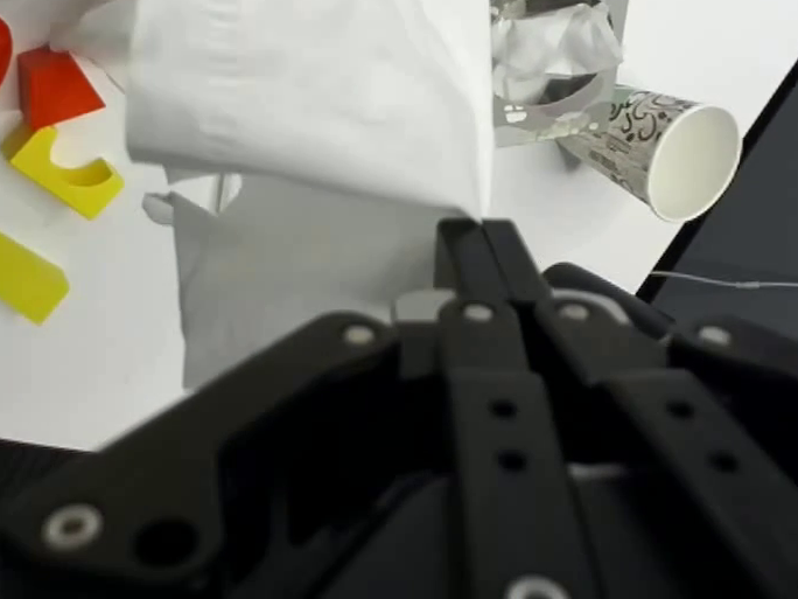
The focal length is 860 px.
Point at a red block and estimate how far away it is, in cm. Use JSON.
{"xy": [60, 95], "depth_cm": 44.6}
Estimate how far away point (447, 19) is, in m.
0.175
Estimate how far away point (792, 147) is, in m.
1.732
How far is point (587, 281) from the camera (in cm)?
68.6
